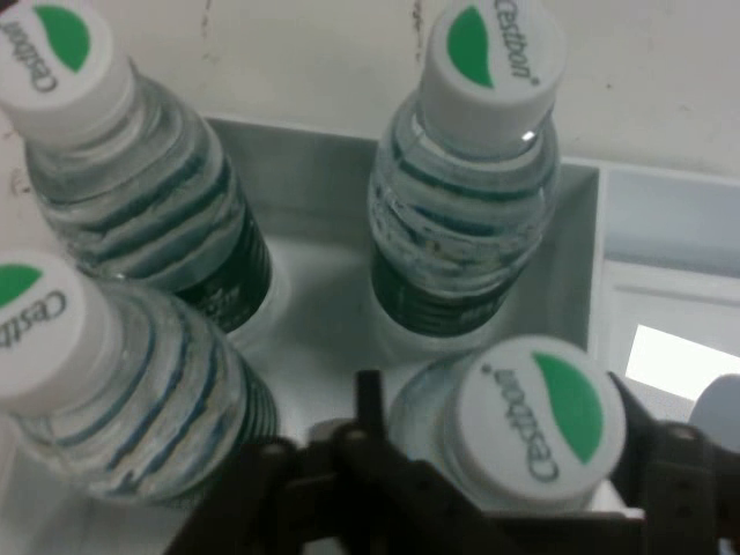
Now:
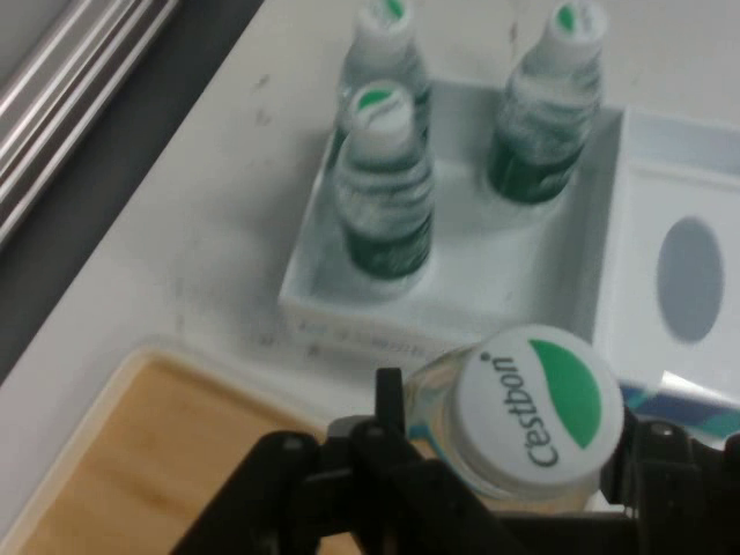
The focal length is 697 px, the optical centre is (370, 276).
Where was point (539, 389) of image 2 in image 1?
moved
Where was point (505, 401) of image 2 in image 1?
moved
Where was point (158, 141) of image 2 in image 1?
out of view
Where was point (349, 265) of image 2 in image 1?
hidden
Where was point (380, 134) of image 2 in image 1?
[2, 394]
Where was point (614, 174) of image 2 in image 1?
[587, 294]
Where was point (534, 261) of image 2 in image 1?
hidden
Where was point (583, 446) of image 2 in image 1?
moved
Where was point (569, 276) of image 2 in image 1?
hidden
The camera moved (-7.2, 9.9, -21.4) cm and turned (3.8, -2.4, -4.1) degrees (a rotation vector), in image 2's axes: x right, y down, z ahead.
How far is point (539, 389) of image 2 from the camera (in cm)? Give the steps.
Match in image 1: it moved, so can't triangulate
Depth by eye ~ 14.3 cm
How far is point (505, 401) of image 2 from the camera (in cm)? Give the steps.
Match in image 1: it moved, so can't triangulate
Depth by eye ~ 14.2 cm
